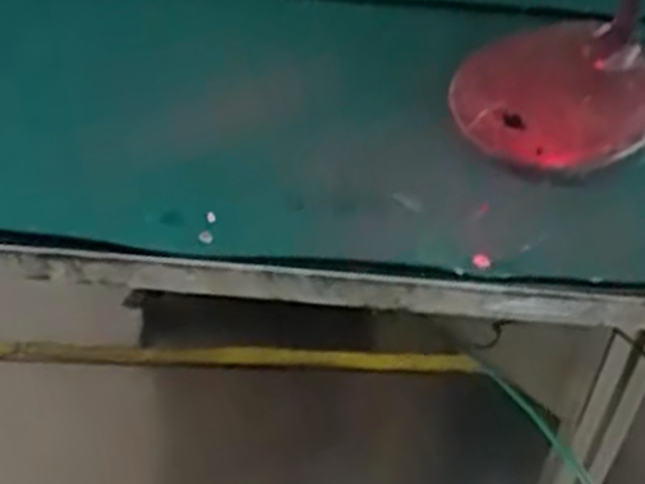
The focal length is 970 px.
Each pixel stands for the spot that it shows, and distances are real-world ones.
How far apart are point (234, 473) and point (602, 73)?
0.953 meters

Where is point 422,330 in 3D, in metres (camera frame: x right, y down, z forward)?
(0.133, 0.118, 1.295)

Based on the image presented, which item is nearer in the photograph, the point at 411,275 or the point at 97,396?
the point at 411,275

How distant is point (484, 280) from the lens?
17.17 inches

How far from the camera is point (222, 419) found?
133.4 centimetres

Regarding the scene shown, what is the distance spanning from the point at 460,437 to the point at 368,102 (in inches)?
35.65

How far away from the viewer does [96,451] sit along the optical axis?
1.350 m

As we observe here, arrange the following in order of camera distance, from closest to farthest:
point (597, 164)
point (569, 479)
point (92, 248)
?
point (92, 248)
point (597, 164)
point (569, 479)

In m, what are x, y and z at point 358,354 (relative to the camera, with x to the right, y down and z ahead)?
(0.049, 0.155, 1.331)

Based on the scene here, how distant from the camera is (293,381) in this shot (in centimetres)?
133.4

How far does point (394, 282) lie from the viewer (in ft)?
1.432

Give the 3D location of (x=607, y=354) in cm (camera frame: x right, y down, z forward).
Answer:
(20.7, 8.2, 69.9)

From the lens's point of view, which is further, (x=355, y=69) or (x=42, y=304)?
(x=42, y=304)

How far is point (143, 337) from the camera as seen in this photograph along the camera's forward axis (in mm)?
1361

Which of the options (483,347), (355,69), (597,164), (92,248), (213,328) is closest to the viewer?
(92,248)

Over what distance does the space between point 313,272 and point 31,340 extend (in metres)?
1.016

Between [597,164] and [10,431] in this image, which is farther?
[10,431]

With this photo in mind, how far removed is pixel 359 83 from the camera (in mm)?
552

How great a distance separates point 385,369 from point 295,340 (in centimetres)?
13.2

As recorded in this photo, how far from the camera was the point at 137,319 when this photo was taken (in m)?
1.351

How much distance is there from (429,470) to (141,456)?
1.357ft

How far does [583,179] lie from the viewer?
1.575 feet

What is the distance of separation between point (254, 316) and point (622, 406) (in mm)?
647
